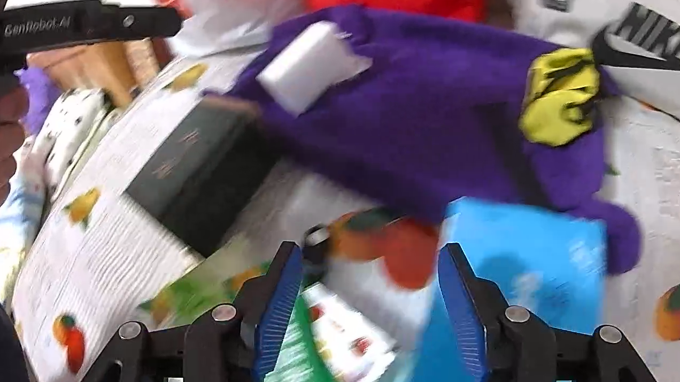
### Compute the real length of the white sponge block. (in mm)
95 millimetres

